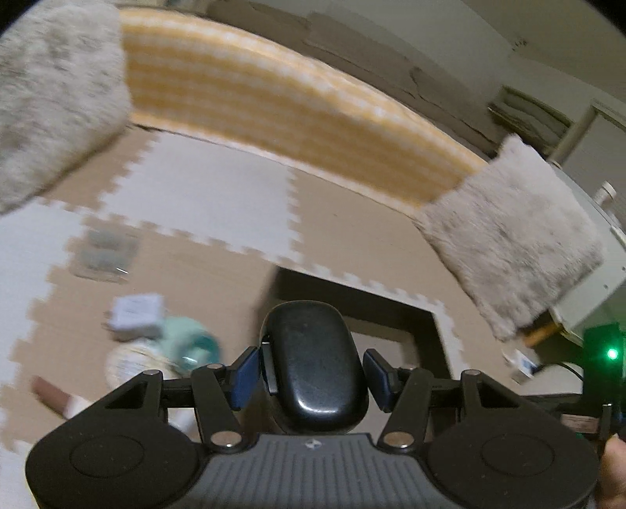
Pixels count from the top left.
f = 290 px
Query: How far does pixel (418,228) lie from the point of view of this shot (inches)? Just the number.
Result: 26.1
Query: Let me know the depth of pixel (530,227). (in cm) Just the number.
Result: 46.1
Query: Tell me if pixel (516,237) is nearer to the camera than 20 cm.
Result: nope
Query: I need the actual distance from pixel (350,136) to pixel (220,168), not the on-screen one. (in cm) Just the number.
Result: 25.6
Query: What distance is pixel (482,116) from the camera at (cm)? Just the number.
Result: 166.6
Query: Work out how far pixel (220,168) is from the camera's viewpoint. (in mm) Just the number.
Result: 469
